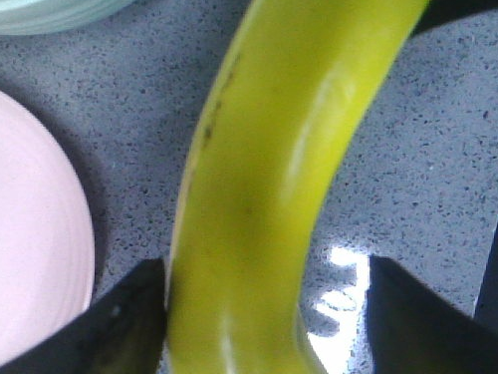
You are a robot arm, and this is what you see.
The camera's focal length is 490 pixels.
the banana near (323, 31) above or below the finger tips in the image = above
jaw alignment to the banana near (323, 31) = 0.012m to the right, 0.065m up
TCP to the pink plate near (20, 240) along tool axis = 0.136m
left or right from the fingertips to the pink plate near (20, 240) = left
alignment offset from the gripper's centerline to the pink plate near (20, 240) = 0.126m to the left, 0.050m down
